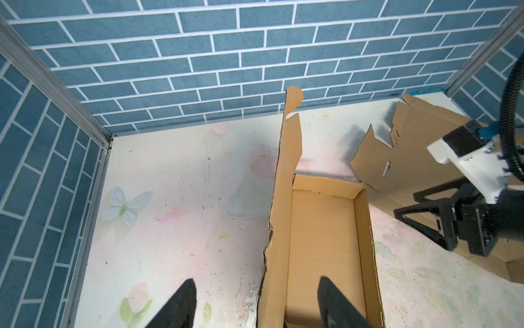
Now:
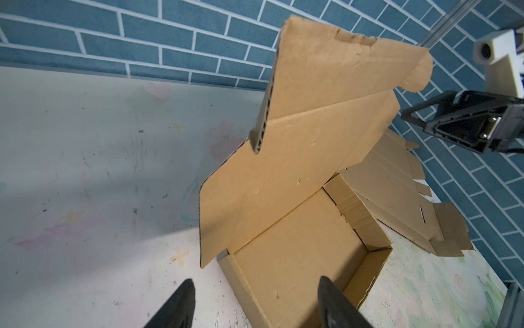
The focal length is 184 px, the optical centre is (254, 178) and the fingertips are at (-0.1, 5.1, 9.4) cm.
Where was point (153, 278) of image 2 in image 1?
[209, 246]
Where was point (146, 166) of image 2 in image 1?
[210, 180]
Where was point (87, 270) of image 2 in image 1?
[181, 236]
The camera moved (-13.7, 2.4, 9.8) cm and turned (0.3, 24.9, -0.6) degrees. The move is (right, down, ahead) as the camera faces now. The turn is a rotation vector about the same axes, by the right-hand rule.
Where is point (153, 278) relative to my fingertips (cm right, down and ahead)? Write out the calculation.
Same point in image 1: (209, 246)
Lens distortion: small
Without the rotation = (209, 246) rotated by (-0.3, -24.9, 0.6) degrees = (106, 263)
Shift in x = 106 - 153 = -47 px
Pixels from centre = 106 - 254 = -148 px
Depth = (focal length * move right - pixels from centre * move ahead) / shift = (184 * (-13.7) - (-148) * 9.8) / (-47) = (-2520.8 - (-1450.4)) / (-47) = -1070.4 / (-47) = 22.8 cm
Right of the camera: about -12.5 cm
Down from the camera: about 11.4 cm
From the fingertips = (right, down, depth) - fingertips = (-12.5, 11.4, 22.8) - (-0.1, 5.1, 9.4) = (-12.4, 6.3, 13.4) cm
If I closed now, would that point be between the fingertips? no
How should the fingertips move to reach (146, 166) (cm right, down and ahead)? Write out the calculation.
Same point in image 1: (210, 180)
Lens distortion: small
Without the rotation = (210, 180) rotated by (-0.3, -24.9, 0.6) degrees = (108, 181)
Shift in x = 108 - 146 = -38 px
Pixels from centre = 108 - 254 = -146 px
Depth = (focal length * move right - pixels from centre * move ahead) / shift = (184 * (-13.7) - (-146) * 9.8) / (-38) = (-2520.8 - (-1430.8)) / (-38) = -1090 / (-38) = 28.7 cm
Right of the camera = (x - centre x) * depth / focal length = (146 - 254) * 28.7 / 184 = -16.8 cm
Down from the camera = (y - centre y) * depth / focal length = (166 - 178) * 28.7 / 184 = -1.9 cm
From the fingertips = (right, down, depth) - fingertips = (-16.8, -1.9, 28.7) - (-0.1, 5.1, 9.4) = (-16.7, -7.0, 19.3) cm
If I closed now, would that point be between the fingertips? no
